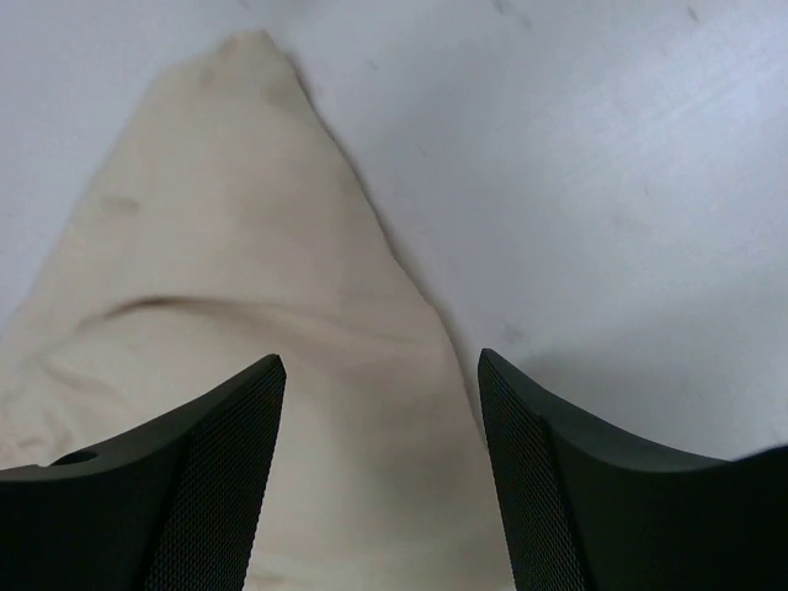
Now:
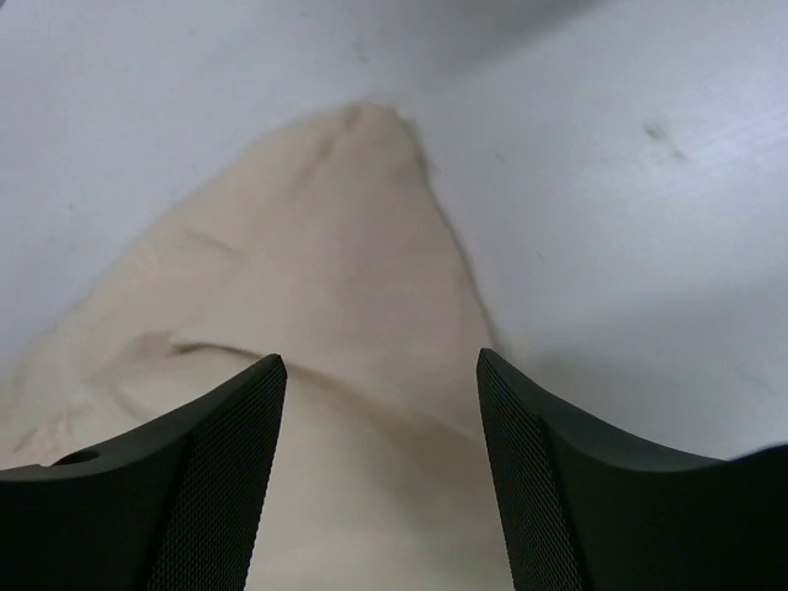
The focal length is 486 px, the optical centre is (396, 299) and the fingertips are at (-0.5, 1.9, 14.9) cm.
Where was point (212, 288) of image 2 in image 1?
[133, 251]
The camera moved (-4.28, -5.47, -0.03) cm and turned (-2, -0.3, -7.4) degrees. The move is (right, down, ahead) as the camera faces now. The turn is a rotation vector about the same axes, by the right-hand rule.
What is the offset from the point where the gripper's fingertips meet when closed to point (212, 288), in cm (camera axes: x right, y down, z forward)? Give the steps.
Match in image 1: (133, 251)
Lens distortion: small
Without the rotation = (133, 251) rotated by (2, 0.3, 7.4) degrees = (144, 201)
Disparity in y = 201 - 288 = -87 px
Pixels from centre = 201 - 299 = -98 px
Depth = (focal length * move down - pixels from centre * move ahead) / disparity = (486 * (-5.47) - (-98) * (-0.03)) / (-87) = (-2658.42 - 2.94) / (-87) = -2661.36 / (-87) = 30.6 cm
Right of the camera = (x - centre x) * depth / focal length = (212 - 396) * 30.6 / 486 = -11.6 cm
Down from the camera = (y - centre y) * depth / focal length = (288 - 299) * 30.6 / 486 = -0.7 cm
Offset = (right, down, depth) - fingertips = (-11.6, -0.7, 30.6) - (-0.5, 1.9, 14.9) = (-11.1, -2.6, 15.7) cm
Between the fingers? no
